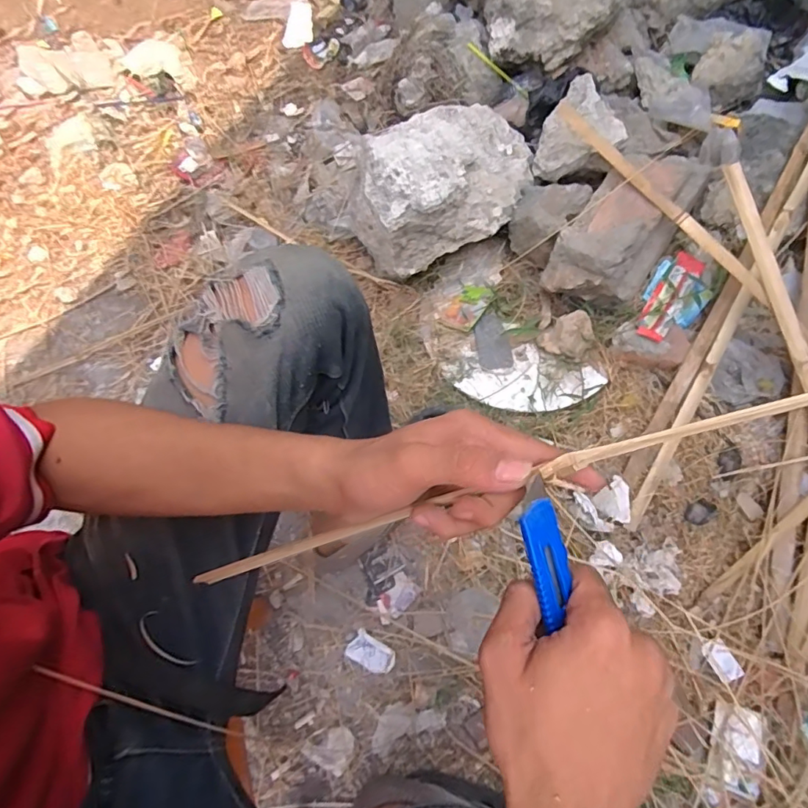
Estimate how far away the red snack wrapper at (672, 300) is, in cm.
92.5
